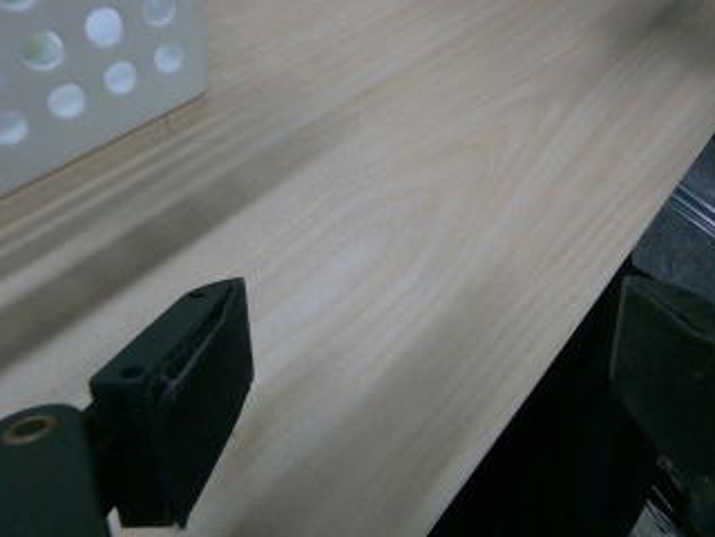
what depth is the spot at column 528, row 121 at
185 millimeters

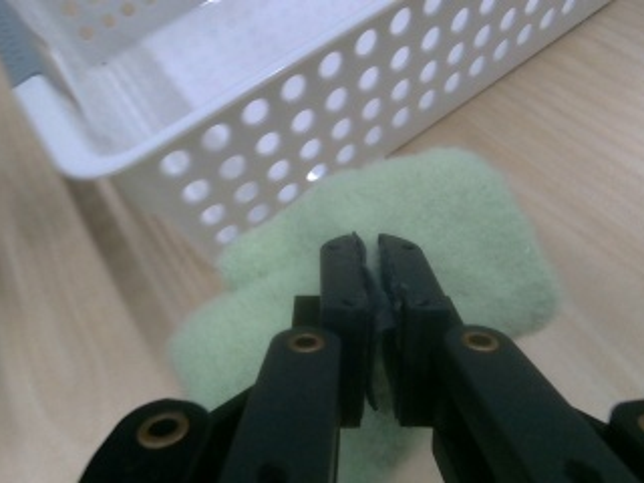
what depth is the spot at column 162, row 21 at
294 millimeters

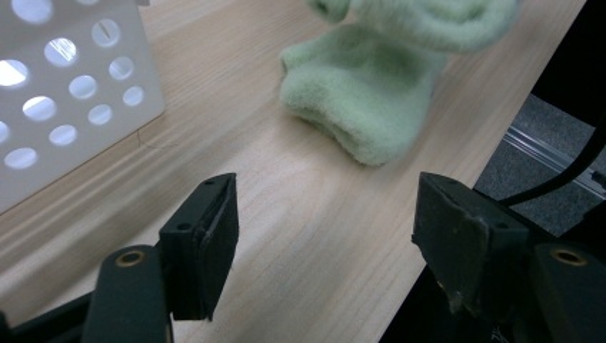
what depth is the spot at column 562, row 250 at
60 millimeters

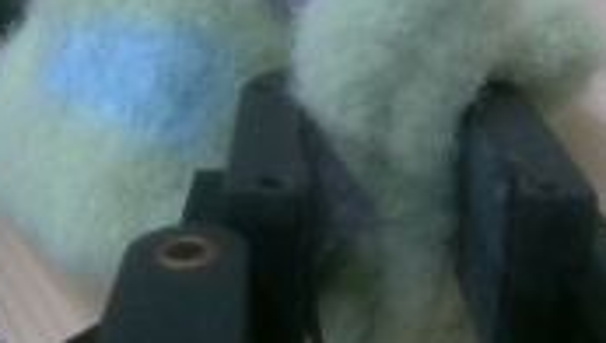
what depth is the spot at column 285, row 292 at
74 millimeters

